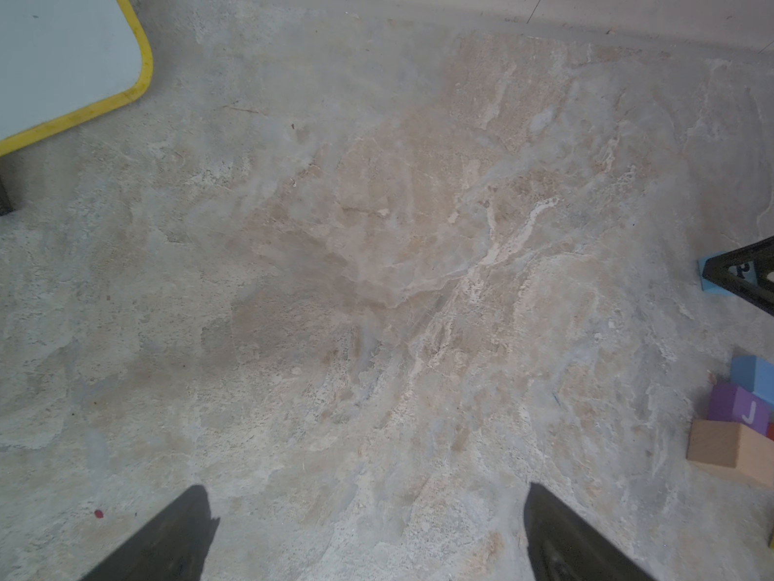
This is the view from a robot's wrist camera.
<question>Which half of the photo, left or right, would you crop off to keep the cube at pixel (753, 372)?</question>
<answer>Left</answer>
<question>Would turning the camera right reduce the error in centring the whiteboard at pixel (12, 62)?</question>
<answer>No</answer>
